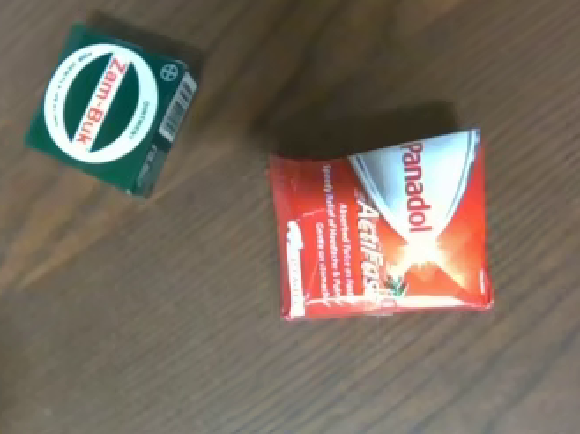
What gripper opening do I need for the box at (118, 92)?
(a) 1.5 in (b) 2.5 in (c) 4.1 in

(b)

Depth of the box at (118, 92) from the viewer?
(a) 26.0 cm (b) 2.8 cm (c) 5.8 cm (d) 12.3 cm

(a)

